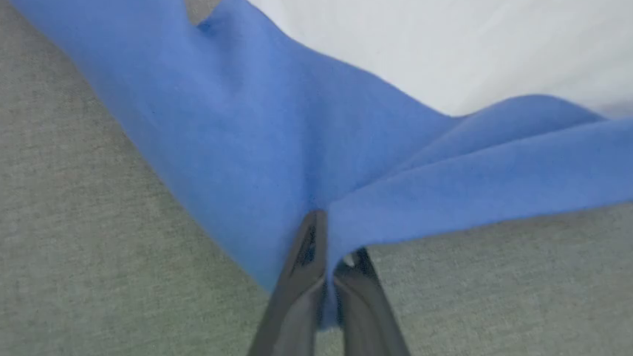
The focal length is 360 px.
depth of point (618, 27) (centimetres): 19.7
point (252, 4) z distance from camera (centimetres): 16.6
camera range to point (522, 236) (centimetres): 15.3
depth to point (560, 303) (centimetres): 14.7
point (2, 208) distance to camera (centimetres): 13.4
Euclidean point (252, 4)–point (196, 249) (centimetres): 11.2
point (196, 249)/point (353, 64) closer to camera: point (196, 249)
